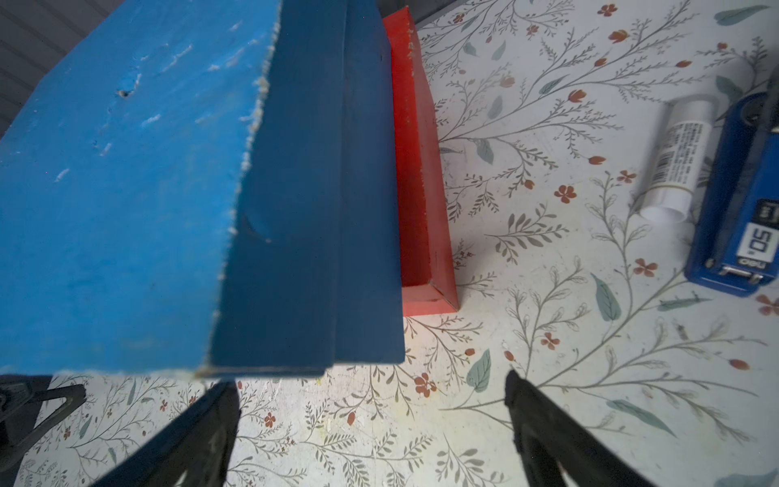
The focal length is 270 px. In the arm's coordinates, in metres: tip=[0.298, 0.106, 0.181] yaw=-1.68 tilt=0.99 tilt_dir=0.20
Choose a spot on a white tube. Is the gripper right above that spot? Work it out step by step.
White tube: pixel (693, 112)
Spot straight below the gripper: (463, 389)
Offset right in the picture ≈ 0.202 m
Offset up in the picture ≈ 0.181 m
Picture right, in the arm's axes = (cos(yaw), sin(yaw)) = (cos(-1.68), sin(-1.68)) = (-0.109, -0.994)
Picture up, in the arm's axes = (-sin(yaw), cos(yaw)) = (0.994, -0.109)
Move = offset right × picture right + offset up × picture up = 0.202 × (-0.109, -0.994) + 0.181 × (0.994, -0.109) = (0.158, -0.221) m
New position = tip + move = (0.298, 0.106) + (0.158, -0.221) = (0.456, -0.115) m
Distance to move = √(0.158² + (-0.221)²) = 0.272 m
Lined up (within 0.02 m)? 0.272 ≥ 0.02, so no
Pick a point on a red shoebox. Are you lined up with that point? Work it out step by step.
Red shoebox: pixel (426, 246)
Spot straight below the gripper: (463, 389)
Offset right in the picture ≈ 0.007 m (measured in the arm's xy plane; from this camera angle, the point appears left of the landing spot)
Offset up in the picture ≈ 0.074 m
Picture right, in the arm's axes = (cos(yaw), sin(yaw)) = (cos(-1.68), sin(-1.68)) = (-0.109, -0.994)
Picture up, in the arm's axes = (-sin(yaw), cos(yaw)) = (0.994, -0.109)
Move = offset right × picture right + offset up × picture up = 0.007 × (-0.109, -0.994) + 0.074 × (0.994, -0.109) = (0.073, -0.015) m
New position = tip + move = (0.298, 0.106) + (0.073, -0.015) = (0.371, 0.091) m
Distance to move = √(0.073² + (-0.015)²) = 0.075 m
Lined up (within 0.02 m)? 0.075 ≥ 0.02, so no
